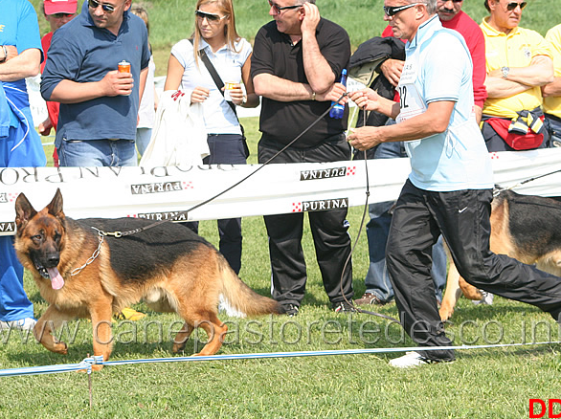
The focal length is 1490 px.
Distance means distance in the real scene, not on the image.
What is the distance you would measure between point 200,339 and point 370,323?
1.33 metres

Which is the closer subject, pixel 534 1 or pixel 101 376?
pixel 101 376

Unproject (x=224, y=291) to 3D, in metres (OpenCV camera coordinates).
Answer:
(-0.40, 0.59, 10.68)

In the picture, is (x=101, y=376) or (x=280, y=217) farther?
(x=280, y=217)

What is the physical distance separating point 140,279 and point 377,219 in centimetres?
374

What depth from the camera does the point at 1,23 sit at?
11.2 meters

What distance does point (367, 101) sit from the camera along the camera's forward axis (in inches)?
372

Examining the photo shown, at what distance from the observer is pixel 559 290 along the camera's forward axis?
30.8ft

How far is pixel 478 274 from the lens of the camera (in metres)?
9.14

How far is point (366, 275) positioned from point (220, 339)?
4369mm

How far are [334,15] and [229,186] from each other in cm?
6012

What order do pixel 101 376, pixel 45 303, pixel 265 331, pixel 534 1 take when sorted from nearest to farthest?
pixel 101 376 < pixel 265 331 < pixel 45 303 < pixel 534 1

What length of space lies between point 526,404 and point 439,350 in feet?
5.20

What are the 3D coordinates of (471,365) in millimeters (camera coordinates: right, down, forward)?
(1180, 967, 9218)

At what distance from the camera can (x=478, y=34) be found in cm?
1184

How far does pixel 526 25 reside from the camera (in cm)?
6525

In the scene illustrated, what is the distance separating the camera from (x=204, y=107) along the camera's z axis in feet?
42.2

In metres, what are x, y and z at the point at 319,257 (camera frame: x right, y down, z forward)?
(0.33, 0.42, 12.88)

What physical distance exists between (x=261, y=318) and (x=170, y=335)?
0.79 metres

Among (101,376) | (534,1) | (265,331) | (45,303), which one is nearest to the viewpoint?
(101,376)

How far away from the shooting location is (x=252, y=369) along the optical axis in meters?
9.54

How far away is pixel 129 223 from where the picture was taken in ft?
35.4

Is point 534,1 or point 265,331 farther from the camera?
point 534,1
